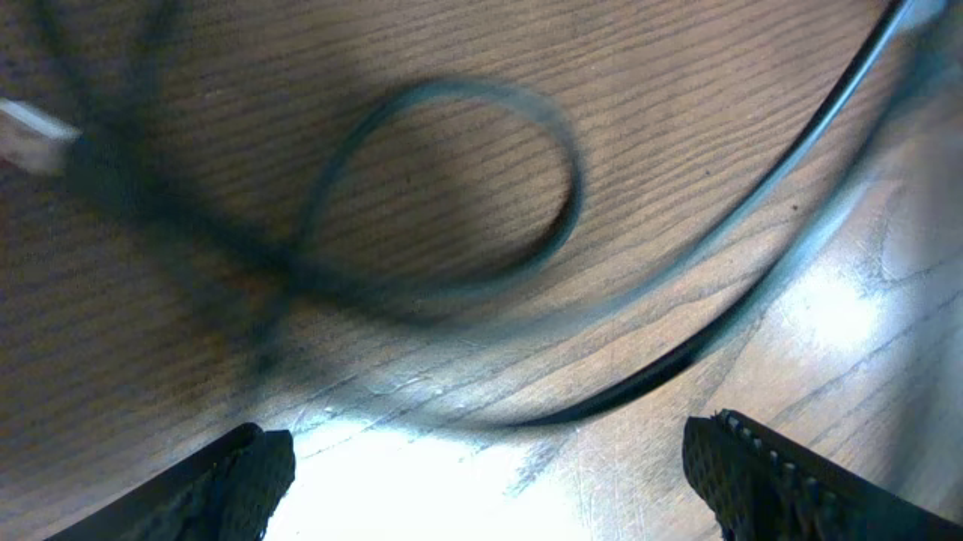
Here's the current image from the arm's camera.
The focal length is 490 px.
In this camera frame, the fingers aim at the white plug @ (x=38, y=137) once they move up.
From the hand's current position, the white plug @ (x=38, y=137) is to the left.
